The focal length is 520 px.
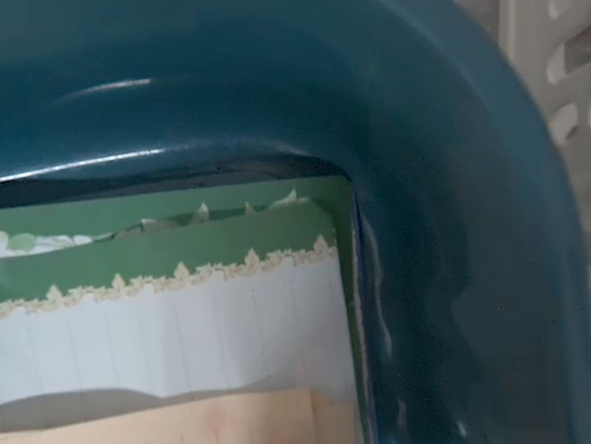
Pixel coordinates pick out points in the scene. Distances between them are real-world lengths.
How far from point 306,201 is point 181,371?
0.043m

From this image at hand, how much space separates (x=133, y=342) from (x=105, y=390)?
0.011 metres

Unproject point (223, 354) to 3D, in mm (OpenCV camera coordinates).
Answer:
(-16, 27, 108)

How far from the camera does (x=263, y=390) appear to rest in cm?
10.8

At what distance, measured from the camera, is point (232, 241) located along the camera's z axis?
11.0 centimetres

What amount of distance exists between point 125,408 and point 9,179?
59 millimetres

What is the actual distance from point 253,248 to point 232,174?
0.023m

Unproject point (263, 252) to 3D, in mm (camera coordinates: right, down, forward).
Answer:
(-7, 6, 111)

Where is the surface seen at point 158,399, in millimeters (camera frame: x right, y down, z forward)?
(-29, 35, 107)

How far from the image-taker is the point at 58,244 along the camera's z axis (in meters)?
0.109

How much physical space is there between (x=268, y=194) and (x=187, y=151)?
2.7 centimetres

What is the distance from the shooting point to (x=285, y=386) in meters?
0.108

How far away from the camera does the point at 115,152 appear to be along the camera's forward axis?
12.4 cm

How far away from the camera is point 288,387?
108 millimetres

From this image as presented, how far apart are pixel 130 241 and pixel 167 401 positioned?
3.3 cm

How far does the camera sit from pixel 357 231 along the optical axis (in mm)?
117

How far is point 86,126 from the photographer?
0.118 meters

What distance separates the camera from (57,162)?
0.124 m
